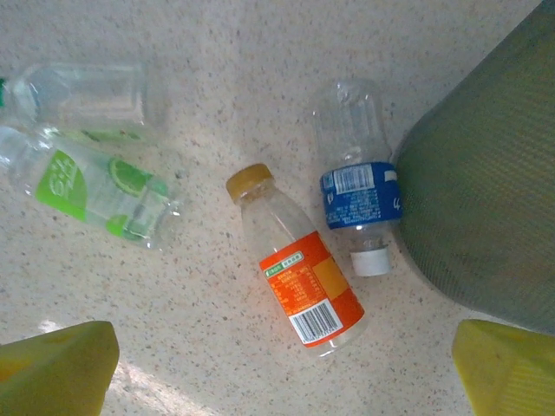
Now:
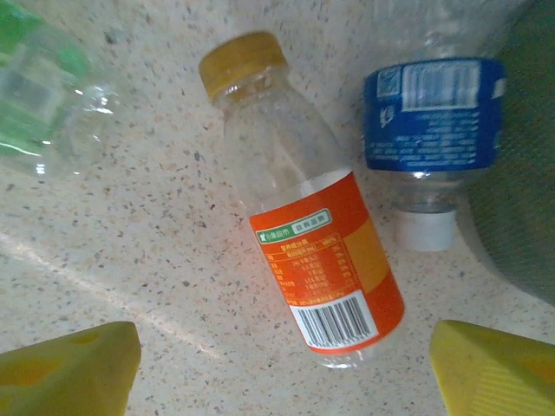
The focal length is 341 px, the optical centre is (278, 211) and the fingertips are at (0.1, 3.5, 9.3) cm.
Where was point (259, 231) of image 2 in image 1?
[265, 269]
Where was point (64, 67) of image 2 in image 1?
[161, 194]
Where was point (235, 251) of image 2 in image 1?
[255, 294]
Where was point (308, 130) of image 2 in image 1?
[289, 211]
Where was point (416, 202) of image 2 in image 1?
[361, 245]
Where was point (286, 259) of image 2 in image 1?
[281, 284]
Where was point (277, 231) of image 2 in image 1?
[274, 268]
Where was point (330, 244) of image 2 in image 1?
[305, 271]
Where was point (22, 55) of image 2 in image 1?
[144, 192]
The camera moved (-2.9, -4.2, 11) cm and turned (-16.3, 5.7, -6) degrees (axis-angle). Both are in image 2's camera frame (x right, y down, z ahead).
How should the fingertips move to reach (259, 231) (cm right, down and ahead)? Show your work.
In image 1: (265, 269)
Lens distortion: small
Corrected for the turn = (265, 269) rotated by (16.3, -5.7, 6) degrees = (230, 168)
Parallax in y = 168 - 231 = -63 px
Pixels from centre = 168 - 211 = -43 px
Depth = (focal length * move down - pixels from centre * move ahead) / parallax = (341 * (-4.2) - (-43) * 11) / (-63) = (-1432.2 - (-473)) / (-63) = -959.2 / (-63) = 15.2 cm
Right of the camera = (x - centre x) * depth / focal length = (259 - 278) * 15.2 / 341 = -0.8 cm
Down from the camera = (y - centre y) * depth / focal length = (231 - 211) * 15.2 / 341 = 0.9 cm
From the fingertips = (right, down, depth) - fingertips = (-0.8, 0.9, 15.2) - (0.1, 3.5, 9.3) = (-0.9, -2.6, 5.9) cm
Between the fingers? no
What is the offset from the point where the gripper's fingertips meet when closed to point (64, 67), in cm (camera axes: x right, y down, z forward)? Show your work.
In image 1: (161, 194)
Lens distortion: small
Corrected for the turn = (161, 194) rotated by (16.3, -5.7, 6) degrees = (121, 74)
Parallax in x = 121 - 64 = 57 px
Pixels from centre = 121 - 278 = -157 px
Depth = (focal length * move right - pixels from centre * move ahead) / parallax = (341 * (-2.9) - (-157) * 11) / 57 = (-988.9 - (-1727)) / 57 = 738.1 / 57 = 12.9 cm
Right of the camera ~ -8.2 cm
Down from the camera ~ -5.6 cm
From the fingertips = (right, down, depth) - fingertips = (-8.2, -5.6, 12.9) - (0.1, 3.5, 9.3) = (-8.3, -9.1, 3.6) cm
Between the fingers? no
